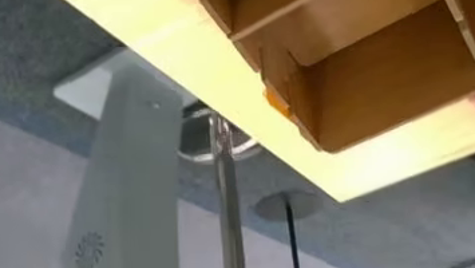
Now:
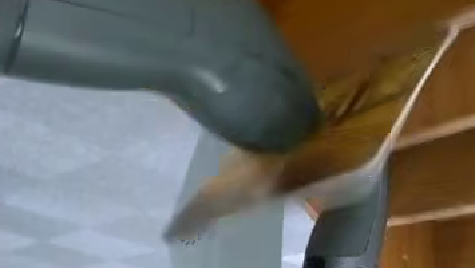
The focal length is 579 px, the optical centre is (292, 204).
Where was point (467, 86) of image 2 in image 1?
out of view
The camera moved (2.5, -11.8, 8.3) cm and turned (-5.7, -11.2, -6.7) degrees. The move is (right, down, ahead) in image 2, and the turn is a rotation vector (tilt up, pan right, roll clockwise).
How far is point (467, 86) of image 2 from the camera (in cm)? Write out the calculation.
In image 1: out of view, so can't triangulate
Estimated depth: about 14.1 cm
